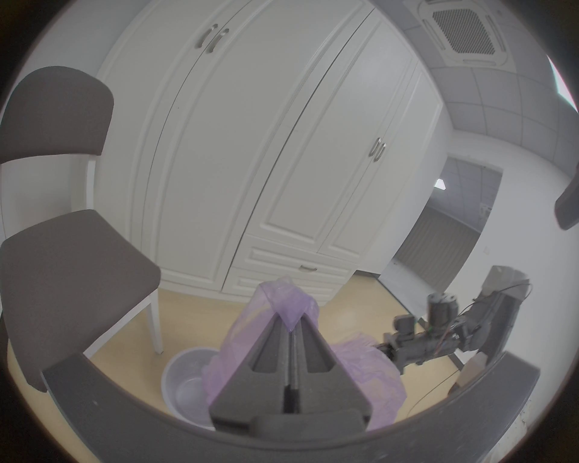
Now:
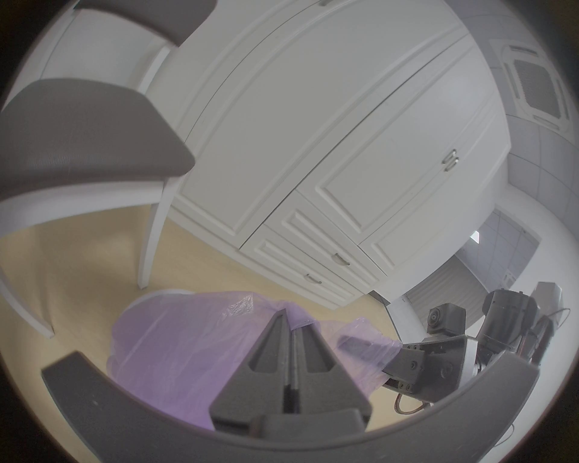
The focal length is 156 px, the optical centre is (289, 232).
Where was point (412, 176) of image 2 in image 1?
[343, 180]
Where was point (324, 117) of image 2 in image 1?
[244, 168]
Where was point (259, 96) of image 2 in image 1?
[184, 171]
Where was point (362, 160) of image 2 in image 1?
[290, 189]
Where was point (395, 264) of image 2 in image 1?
[359, 252]
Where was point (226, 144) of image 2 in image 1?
[175, 219]
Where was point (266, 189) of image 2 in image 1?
[221, 241]
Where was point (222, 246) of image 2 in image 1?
[206, 293]
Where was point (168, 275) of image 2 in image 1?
[174, 334]
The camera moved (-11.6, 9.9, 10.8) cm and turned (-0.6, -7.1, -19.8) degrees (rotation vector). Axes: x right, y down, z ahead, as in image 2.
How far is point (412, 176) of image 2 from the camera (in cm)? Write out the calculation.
Match in image 1: (343, 180)
Lens distortion: too large to triangulate
Depth by eye ≈ 51.0 cm
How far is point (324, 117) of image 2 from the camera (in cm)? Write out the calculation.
Match in image 1: (244, 168)
Lens distortion: too large to triangulate
Depth by eye ≈ 40.8 cm
